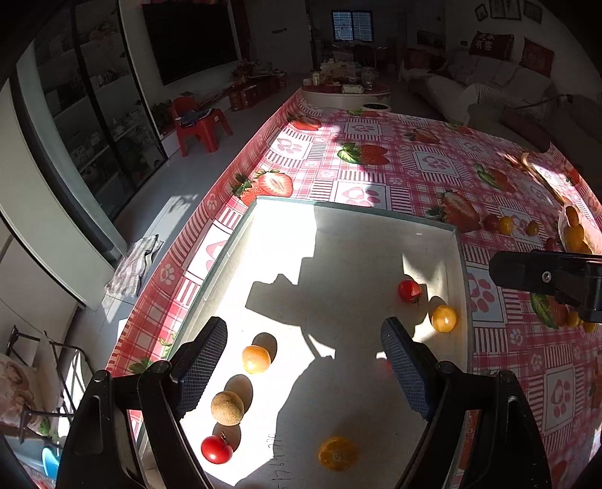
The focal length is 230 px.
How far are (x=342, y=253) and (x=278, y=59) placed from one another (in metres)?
4.764

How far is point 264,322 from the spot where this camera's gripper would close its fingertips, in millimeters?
64

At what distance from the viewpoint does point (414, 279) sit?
0.642 ft

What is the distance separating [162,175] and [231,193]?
1.807 meters

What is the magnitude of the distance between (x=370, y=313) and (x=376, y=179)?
0.201 metres

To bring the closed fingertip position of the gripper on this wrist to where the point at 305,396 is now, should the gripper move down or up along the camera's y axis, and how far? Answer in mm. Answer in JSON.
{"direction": "down", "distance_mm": 64}

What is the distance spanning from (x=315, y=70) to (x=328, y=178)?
184.3cm

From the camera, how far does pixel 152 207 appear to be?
1.312 m

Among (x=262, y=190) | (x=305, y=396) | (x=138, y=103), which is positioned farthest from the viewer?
(x=138, y=103)

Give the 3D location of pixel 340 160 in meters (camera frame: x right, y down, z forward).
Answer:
(0.058, -0.152, 0.338)

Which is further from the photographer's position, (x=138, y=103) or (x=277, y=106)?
(x=277, y=106)

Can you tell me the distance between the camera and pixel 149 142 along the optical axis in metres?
1.422

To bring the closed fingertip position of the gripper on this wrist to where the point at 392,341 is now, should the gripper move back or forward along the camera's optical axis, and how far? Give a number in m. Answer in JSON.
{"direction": "back", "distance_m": 0.036}

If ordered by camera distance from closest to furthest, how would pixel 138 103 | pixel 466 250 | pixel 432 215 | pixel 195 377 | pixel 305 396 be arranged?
1. pixel 195 377
2. pixel 305 396
3. pixel 466 250
4. pixel 432 215
5. pixel 138 103

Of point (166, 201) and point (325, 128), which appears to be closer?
point (325, 128)

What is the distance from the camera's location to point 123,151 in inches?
47.04

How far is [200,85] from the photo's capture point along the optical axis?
78.10 inches

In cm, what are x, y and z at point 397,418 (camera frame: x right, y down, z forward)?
(6.7, 11.5, 12.6)

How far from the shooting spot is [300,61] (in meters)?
3.396

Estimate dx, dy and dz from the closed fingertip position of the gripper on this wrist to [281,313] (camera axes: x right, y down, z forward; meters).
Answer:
(-0.017, 0.012, 0.056)

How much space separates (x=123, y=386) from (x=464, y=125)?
6.003 feet

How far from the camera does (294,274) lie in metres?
0.209

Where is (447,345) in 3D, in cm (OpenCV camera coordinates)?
(11.7, 7.2, 15.3)

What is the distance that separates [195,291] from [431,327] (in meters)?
0.212

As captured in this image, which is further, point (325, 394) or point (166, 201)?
point (166, 201)

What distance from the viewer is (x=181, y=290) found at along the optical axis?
0.193m

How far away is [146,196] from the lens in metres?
1.415
